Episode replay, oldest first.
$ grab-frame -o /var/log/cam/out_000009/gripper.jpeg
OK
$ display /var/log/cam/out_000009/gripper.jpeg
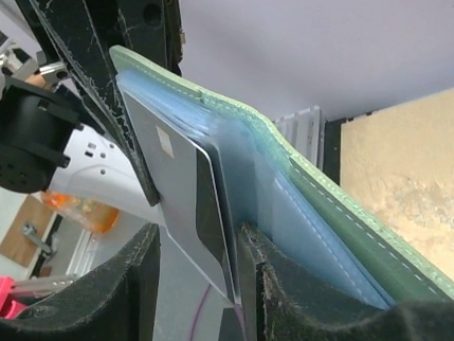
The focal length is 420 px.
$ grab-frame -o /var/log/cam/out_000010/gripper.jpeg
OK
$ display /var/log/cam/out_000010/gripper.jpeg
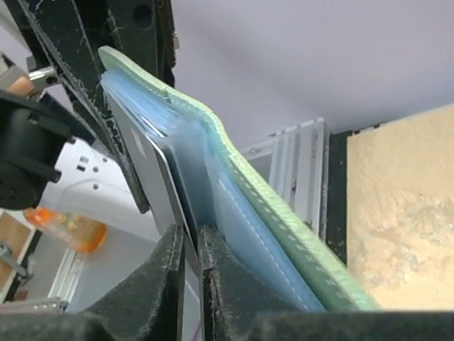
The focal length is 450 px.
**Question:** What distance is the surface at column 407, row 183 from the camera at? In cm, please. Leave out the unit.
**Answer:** 58.3

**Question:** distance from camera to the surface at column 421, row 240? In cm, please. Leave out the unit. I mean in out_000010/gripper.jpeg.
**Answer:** 52.7

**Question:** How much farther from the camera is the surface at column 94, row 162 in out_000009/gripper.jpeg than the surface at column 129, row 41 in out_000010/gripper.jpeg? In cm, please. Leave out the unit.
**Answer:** 22.5

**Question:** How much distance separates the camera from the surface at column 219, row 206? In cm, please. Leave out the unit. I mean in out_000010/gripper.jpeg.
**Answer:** 12.8

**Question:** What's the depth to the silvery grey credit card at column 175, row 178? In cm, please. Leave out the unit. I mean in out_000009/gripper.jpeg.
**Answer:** 16.1

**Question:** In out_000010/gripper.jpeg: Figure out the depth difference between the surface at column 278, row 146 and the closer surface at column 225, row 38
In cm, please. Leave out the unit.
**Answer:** 11.5

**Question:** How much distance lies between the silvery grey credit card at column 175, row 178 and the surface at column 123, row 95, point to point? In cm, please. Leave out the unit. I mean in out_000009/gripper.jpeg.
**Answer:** 4.0

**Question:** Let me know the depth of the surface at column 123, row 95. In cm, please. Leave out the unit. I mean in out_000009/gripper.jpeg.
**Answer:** 16.6

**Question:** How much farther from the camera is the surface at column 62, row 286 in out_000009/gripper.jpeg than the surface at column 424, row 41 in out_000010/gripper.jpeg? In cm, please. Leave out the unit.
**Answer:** 23.6

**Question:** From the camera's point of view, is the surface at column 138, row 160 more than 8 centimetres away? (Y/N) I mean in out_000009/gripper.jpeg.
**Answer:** Y

